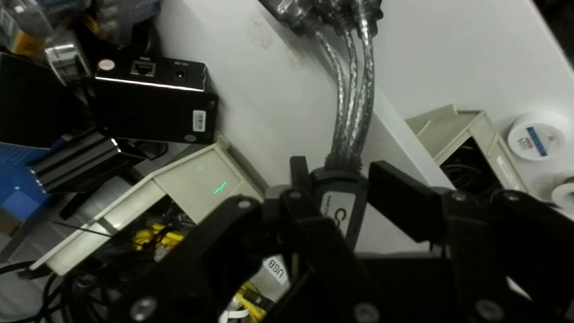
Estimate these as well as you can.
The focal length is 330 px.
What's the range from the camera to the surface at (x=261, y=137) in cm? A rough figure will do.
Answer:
29 cm
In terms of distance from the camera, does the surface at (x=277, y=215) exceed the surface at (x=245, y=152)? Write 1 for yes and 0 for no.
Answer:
0
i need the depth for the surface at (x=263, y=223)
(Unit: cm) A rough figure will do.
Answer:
12 cm
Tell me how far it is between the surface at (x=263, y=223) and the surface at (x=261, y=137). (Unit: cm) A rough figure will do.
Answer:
18 cm
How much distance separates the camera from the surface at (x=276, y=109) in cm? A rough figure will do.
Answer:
26 cm
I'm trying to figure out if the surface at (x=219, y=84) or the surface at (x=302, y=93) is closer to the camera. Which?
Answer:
The surface at (x=302, y=93)
